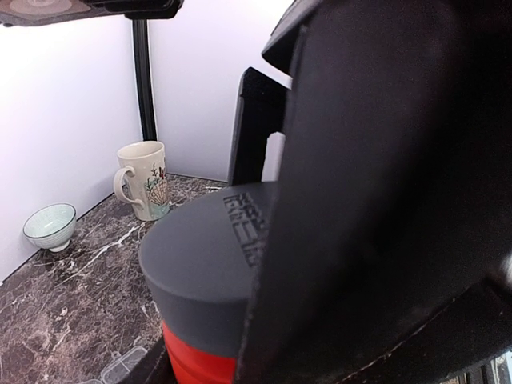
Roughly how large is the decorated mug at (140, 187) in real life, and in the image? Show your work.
True size: about 15.4 cm
Edges: (137, 142), (143, 220)
Apparent size = sqrt((143 - 137)^2 + (220 - 142)^2) = 78 px
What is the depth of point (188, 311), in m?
0.041
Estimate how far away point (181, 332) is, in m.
0.046
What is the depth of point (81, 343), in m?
0.272
